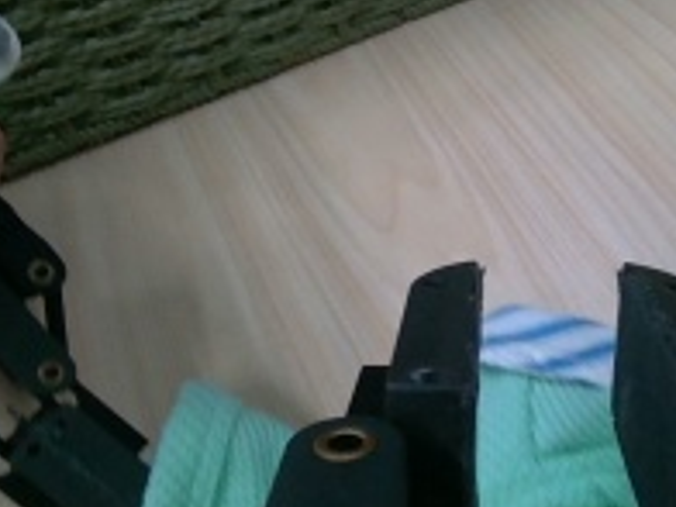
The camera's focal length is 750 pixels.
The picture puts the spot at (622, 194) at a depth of 23 centimeters.
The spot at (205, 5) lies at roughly 27 centimeters from the camera.
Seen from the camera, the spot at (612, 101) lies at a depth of 25 centimeters.
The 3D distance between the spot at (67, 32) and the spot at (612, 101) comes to 18 centimeters.
